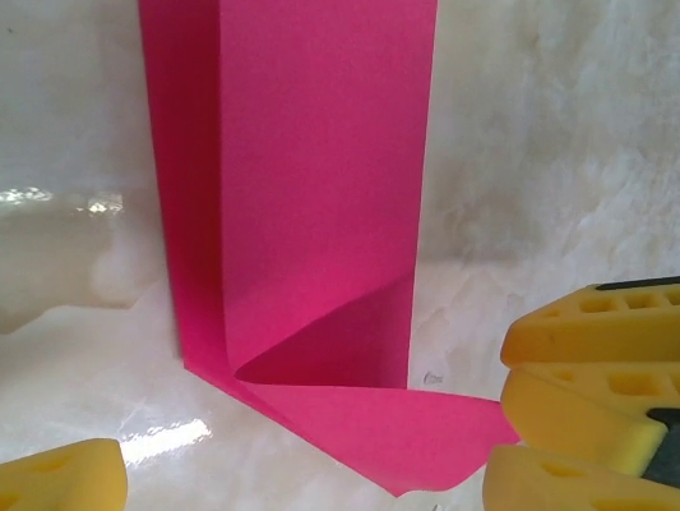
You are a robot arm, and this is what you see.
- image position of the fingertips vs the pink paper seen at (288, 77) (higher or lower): lower
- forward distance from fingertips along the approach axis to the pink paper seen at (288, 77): 7.6 cm
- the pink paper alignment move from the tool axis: left: 0.5 cm, up: 6.2 cm
